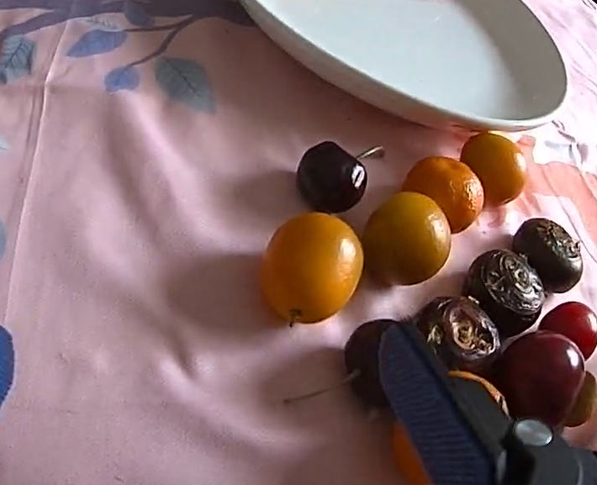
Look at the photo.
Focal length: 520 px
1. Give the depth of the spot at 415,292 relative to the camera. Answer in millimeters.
Approx. 218 mm.
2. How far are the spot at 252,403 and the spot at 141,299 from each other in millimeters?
Approx. 54 mm.
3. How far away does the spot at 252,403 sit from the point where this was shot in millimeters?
Approx. 171 mm.
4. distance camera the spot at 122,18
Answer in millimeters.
Approx. 258 mm.
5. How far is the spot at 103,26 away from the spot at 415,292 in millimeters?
Approx. 211 mm.
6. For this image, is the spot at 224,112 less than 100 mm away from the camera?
No.
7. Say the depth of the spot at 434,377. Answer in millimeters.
Approx. 95 mm.
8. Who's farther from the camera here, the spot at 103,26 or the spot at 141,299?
The spot at 103,26.
